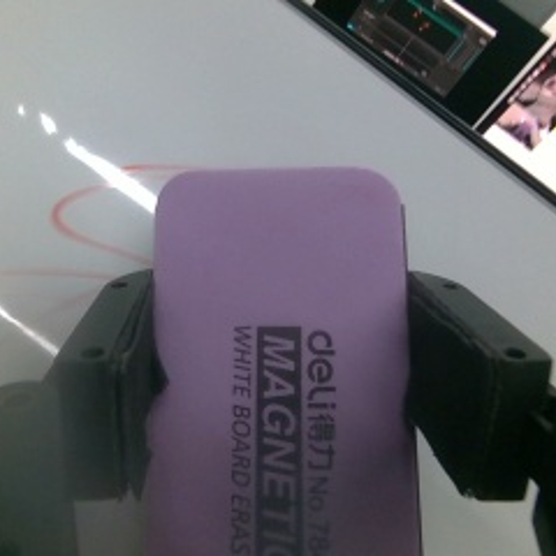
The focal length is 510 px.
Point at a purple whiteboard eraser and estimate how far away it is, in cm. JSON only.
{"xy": [283, 476], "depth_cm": 8.6}
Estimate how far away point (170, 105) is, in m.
0.132
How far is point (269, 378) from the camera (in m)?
0.087
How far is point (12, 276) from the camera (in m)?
0.123
